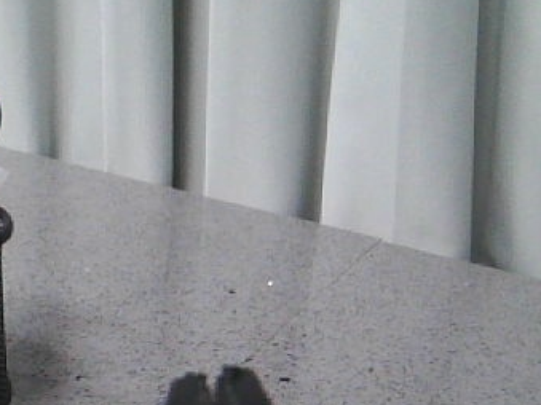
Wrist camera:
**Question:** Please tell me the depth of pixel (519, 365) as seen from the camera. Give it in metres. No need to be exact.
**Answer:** The camera is separated from pixel (519, 365) by 0.49 m.

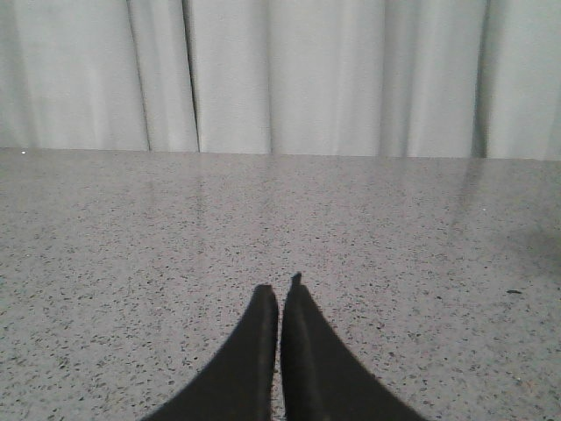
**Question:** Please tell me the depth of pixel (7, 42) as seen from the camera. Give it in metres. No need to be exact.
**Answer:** The camera is separated from pixel (7, 42) by 0.58 m.

